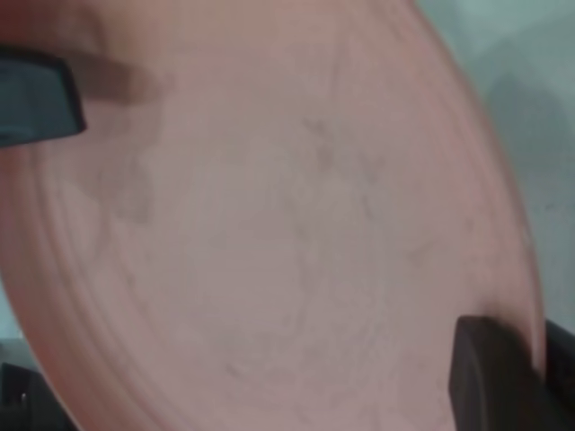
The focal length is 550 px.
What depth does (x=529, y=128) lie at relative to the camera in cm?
20.8

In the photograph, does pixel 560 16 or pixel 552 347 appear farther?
pixel 560 16

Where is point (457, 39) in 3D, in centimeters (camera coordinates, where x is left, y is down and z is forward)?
(-7.8, -8.1, 24.5)

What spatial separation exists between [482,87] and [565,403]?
6.19 inches

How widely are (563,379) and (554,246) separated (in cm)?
10.0

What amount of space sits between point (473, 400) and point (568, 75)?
141mm

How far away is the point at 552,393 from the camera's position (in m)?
0.109

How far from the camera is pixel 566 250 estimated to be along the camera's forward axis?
7.51 inches

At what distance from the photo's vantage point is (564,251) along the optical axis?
191 millimetres

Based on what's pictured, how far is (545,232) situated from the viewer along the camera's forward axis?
0.651 ft

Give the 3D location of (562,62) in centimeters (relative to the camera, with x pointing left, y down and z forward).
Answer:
(-10.1, -5.7, 19.8)

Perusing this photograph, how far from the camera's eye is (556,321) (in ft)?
0.630

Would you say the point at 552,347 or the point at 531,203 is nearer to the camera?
the point at 552,347

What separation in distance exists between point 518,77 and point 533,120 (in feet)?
0.065

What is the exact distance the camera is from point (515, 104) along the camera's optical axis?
0.705 feet

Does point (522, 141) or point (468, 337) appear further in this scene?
point (522, 141)

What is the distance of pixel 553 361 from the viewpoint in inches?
4.31

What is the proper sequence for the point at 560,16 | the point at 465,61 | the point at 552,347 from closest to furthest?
the point at 552,347 → the point at 560,16 → the point at 465,61

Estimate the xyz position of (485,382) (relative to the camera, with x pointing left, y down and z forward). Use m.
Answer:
(-0.035, 0.028, 0.096)

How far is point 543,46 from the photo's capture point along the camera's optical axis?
206 millimetres

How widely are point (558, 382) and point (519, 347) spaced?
1.1 cm

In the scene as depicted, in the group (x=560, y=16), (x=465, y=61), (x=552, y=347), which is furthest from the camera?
(x=465, y=61)

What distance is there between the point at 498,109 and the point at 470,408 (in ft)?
0.489
